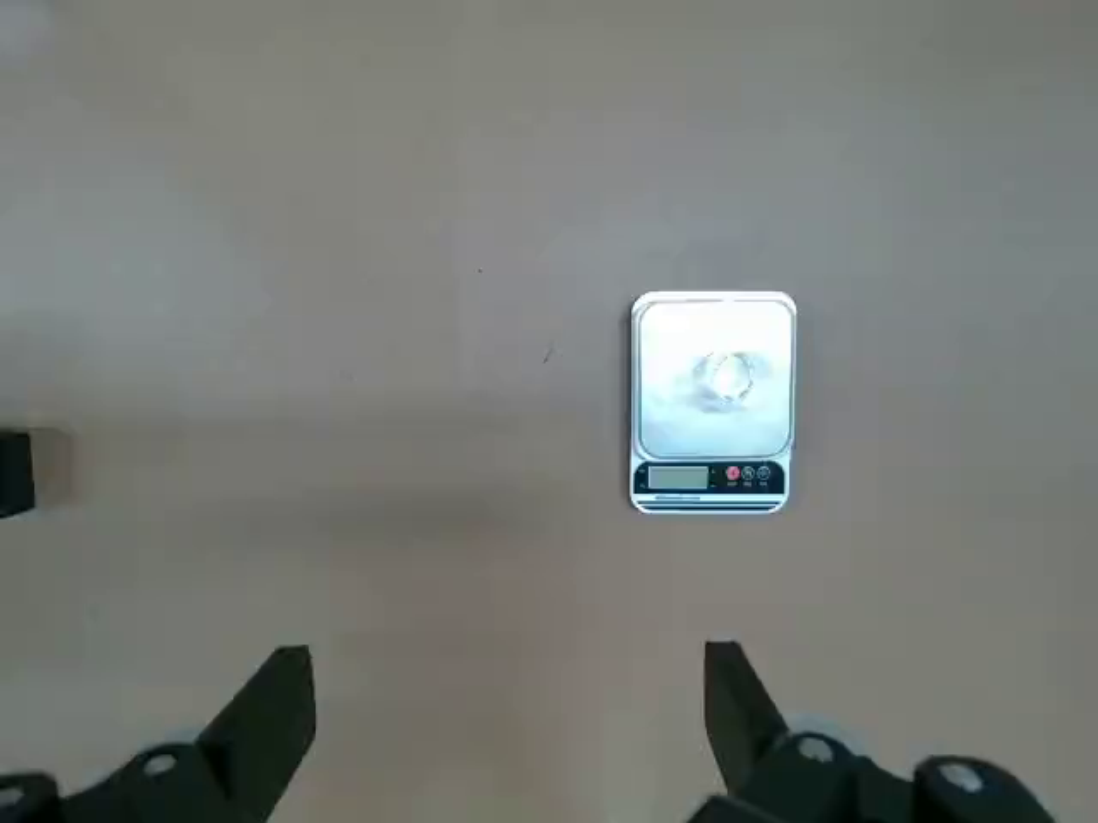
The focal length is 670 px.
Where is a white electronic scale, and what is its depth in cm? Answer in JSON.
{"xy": [716, 427], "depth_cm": 59.4}
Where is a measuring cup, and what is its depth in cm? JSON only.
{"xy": [726, 376], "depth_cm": 58.7}
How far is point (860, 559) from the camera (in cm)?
63.8
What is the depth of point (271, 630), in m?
0.657
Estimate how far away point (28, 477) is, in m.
0.639
